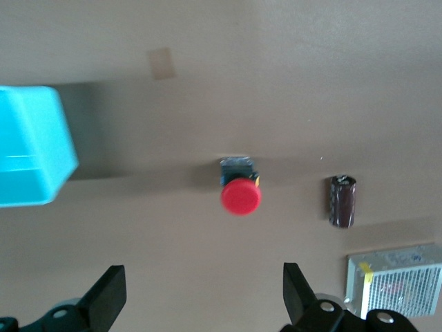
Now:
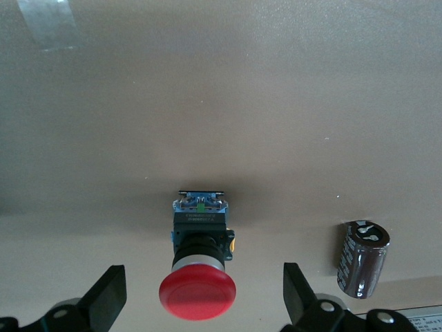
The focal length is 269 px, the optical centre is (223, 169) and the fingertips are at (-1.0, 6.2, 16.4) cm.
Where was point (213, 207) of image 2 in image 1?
[245, 163]
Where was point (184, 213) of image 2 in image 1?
[228, 166]
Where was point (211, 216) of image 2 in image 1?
[244, 167]
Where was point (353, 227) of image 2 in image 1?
[334, 178]
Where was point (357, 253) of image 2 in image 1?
[336, 193]
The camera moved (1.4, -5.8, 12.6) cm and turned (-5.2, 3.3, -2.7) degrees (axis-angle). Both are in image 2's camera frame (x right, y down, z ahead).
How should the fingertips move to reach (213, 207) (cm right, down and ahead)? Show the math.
Match in image 1: (245, 163)
Lens distortion: small
Corrected for the turn = (245, 163) rotated by (5.2, -3.3, 2.7) degrees = (230, 139)
Parallax in y = 139 - 207 = -68 px
Pixels from centre = 139 - 169 = -30 px
Depth = (focal length × move down - pixels from centre × move ahead) / parallax = (269 × (-5.8) - (-30) × 12.6) / (-68) = (-1560.2 - (-378)) / (-68) = -1182.2 / (-68) = 17.4 cm
Right of the camera = (x - centre x) × depth / focal length = (213 - 223) × 17.4 / 269 = -0.6 cm
Down from the camera = (y - centre y) × depth / focal length = (207 - 169) × 17.4 / 269 = 2.5 cm
From the fingertips = (right, down, depth) - fingertips = (-0.6, 2.5, 17.4) - (-1.0, 6.2, 16.4) = (0.4, -3.7, 1.0) cm
Between the fingers? no
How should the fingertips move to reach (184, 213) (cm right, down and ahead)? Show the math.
Match in image 1: (228, 166)
Lens distortion: small
Corrected for the turn = (228, 166) rotated by (5.2, -3.3, 2.7) degrees = (213, 141)
Parallax in y = 141 - 213 = -72 px
Pixels from centre = 141 - 169 = -28 px
Depth = (focal length × move down - pixels from centre × move ahead) / parallax = (269 × (-5.8) - (-28) × 12.6) / (-72) = (-1560.2 - (-352.8)) / (-72) = -1207.4 / (-72) = 16.8 cm
Right of the camera = (x - centre x) × depth / focal length = (184 - 223) × 16.8 / 269 = -2.4 cm
Down from the camera = (y - centre y) × depth / focal length = (213 - 169) × 16.8 / 269 = 2.7 cm
From the fingertips = (right, down, depth) - fingertips = (-2.4, 2.7, 16.8) - (-1.0, 6.2, 16.4) = (-1.4, -3.5, 0.4) cm
Between the fingers? no
